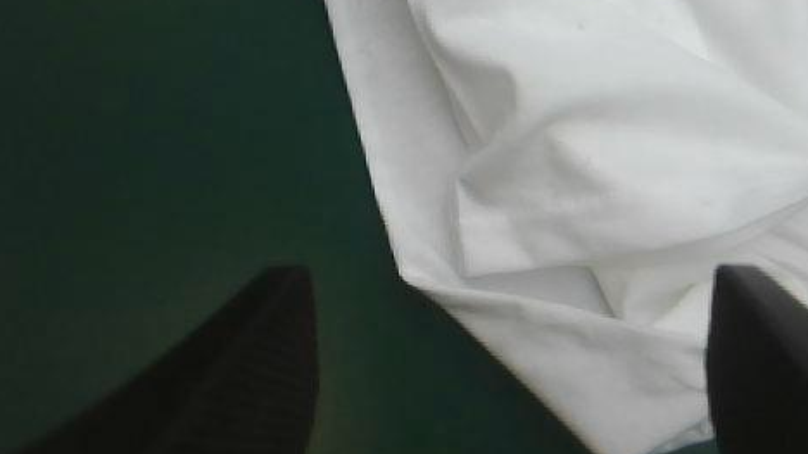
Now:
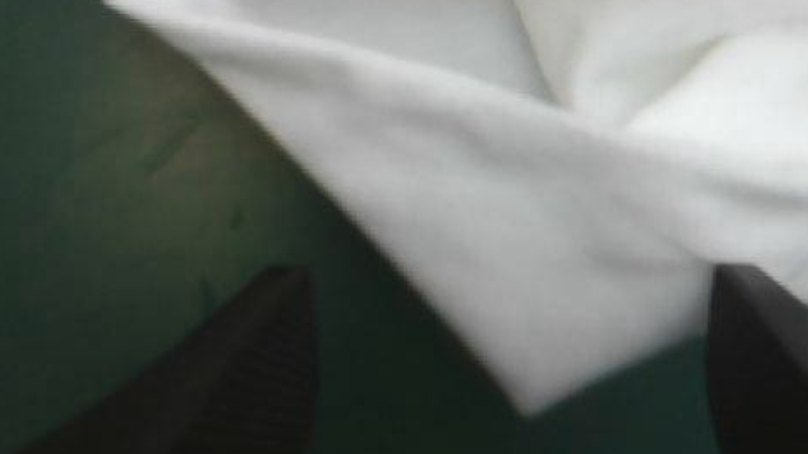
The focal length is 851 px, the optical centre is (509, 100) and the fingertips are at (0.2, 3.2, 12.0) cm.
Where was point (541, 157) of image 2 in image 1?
[612, 343]
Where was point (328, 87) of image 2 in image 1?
[511, 316]
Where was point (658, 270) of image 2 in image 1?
[671, 393]
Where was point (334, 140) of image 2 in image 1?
[514, 341]
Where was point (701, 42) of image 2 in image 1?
[683, 287]
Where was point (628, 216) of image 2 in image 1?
[654, 368]
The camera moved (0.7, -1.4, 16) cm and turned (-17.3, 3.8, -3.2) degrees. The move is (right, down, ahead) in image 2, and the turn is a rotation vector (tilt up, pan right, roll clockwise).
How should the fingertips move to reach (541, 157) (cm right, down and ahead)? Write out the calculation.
In image 1: (612, 343)
Lens distortion: small
Corrected for the turn = (612, 343) rotated by (17.3, -3.8, 3.2) degrees = (546, 83)
Disparity in y = 83 - 157 = -74 px
Pixels from centre = 83 - 100 = -17 px
Depth = (focal length * move down - pixels from centre * move ahead) / disparity = (851 * (-1.4) - (-17) * 16) / (-74) = (-1191.4 - (-272)) / (-74) = -919.4 / (-74) = 12.4 cm
Right of the camera = (x - centre x) * depth / focal length = (541 - 509) * 12.4 / 851 = 0.5 cm
Down from the camera = (y - centre y) * depth / focal length = (157 - 100) * 12.4 / 851 = 0.8 cm
From the fingertips = (right, down, depth) - fingertips = (0.5, 0.8, 12.4) - (0.2, 3.2, 12.0) = (0.3, -2.4, 0.4) cm
Between the fingers? no
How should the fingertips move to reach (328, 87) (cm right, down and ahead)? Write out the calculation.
In image 1: (511, 316)
Lens distortion: small
Corrected for the turn = (511, 316) rotated by (17.3, -3.8, 3.2) degrees = (450, 53)
Disparity in x = 450 - 328 = 122 px
Pixels from centre = 450 - 509 = -59 px
Depth = (focal length * move right - pixels from centre * move ahead) / disparity = (851 * 0.7 - (-59) * 16) / 122 = (595.7 - (-944)) / 122 = 1539.7 / 122 = 12.6 cm
Right of the camera = (x - centre x) * depth / focal length = (328 - 509) * 12.6 / 851 = -2.7 cm
Down from the camera = (y - centre y) * depth / focal length = (87 - 100) * 12.6 / 851 = -0.2 cm
From the fingertips = (right, down, depth) - fingertips = (-2.7, -0.2, 12.6) - (0.2, 3.2, 12.0) = (-2.9, -3.4, 0.6) cm
Between the fingers? no
